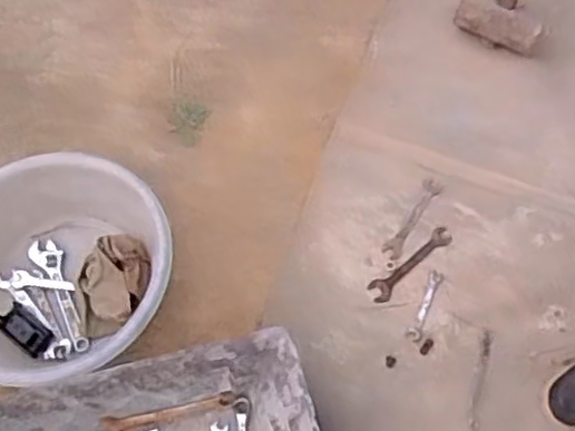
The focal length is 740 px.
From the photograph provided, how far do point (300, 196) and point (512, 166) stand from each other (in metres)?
0.336

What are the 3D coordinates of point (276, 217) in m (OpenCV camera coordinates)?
(-0.017, 0.003, 1.159)

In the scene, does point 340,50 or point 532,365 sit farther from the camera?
point 340,50

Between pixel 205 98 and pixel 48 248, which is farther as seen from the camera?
pixel 205 98

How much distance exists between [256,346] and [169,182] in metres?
0.354

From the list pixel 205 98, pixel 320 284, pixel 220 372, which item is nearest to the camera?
pixel 220 372

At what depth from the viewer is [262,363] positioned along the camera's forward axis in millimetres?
988

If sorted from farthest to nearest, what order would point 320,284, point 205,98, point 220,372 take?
point 205,98
point 320,284
point 220,372

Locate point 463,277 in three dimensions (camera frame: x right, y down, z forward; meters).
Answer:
(0.262, 0.093, 1.110)

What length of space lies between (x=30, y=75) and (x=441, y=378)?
2.799ft

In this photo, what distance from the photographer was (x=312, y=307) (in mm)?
1104

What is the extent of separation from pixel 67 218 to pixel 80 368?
292 millimetres

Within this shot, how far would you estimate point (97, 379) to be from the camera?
95.1 cm

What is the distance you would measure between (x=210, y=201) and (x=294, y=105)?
228 mm

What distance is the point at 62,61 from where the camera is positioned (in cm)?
128.3

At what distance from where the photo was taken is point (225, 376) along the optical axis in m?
1.018

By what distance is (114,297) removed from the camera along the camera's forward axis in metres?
1.047

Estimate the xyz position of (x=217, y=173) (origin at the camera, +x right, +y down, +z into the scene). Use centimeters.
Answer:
(-11.5, -7.0, 121.0)

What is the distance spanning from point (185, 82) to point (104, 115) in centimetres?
15.4

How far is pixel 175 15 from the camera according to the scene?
1.374 meters

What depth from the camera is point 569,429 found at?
101.6cm

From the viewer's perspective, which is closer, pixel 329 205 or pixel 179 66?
pixel 329 205

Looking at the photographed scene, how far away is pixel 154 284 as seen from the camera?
101.7cm
